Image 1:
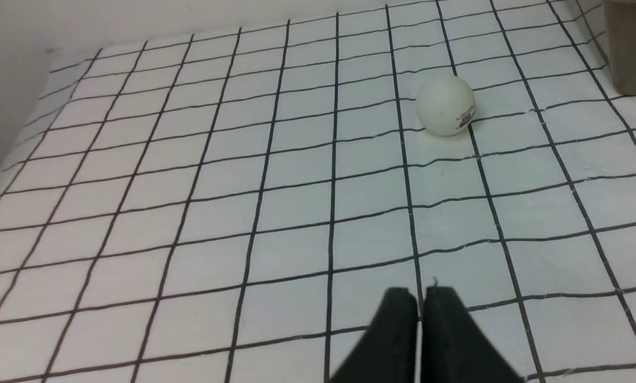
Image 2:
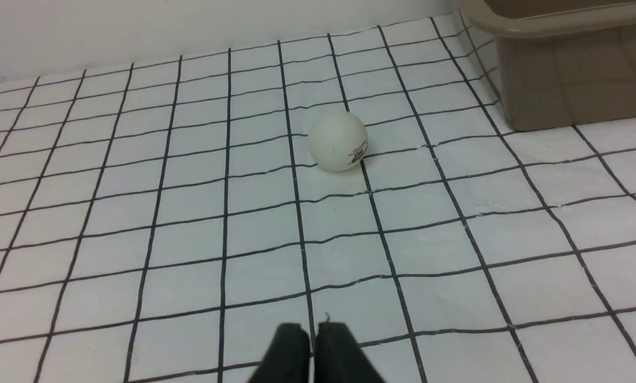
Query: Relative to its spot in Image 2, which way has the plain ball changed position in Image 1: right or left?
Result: right
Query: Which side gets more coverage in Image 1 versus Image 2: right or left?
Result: left
